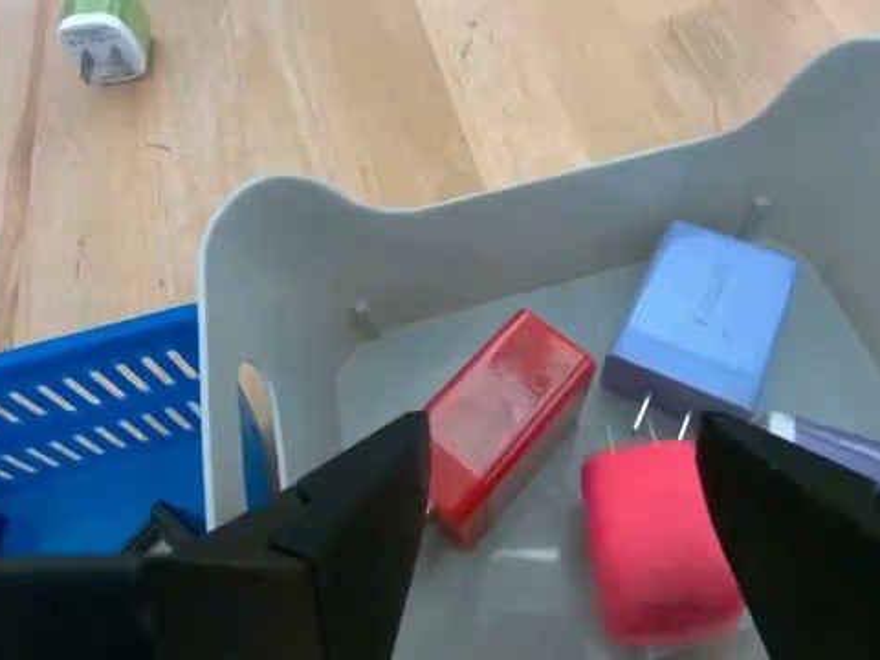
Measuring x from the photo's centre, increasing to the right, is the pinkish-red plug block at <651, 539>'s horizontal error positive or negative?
positive
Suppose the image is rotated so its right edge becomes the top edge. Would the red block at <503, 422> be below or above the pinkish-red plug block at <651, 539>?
below
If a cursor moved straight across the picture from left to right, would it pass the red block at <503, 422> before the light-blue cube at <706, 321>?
yes
